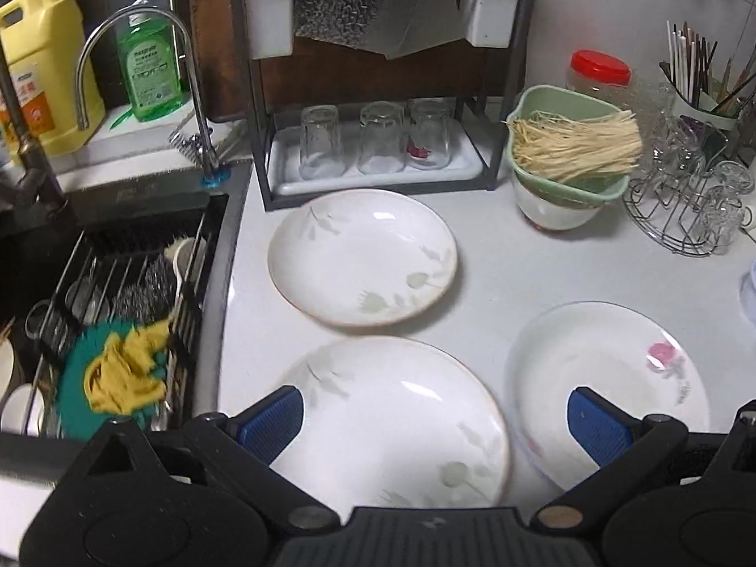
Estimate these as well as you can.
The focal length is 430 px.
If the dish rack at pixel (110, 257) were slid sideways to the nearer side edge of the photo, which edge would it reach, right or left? left
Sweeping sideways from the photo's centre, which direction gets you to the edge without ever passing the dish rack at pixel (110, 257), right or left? right
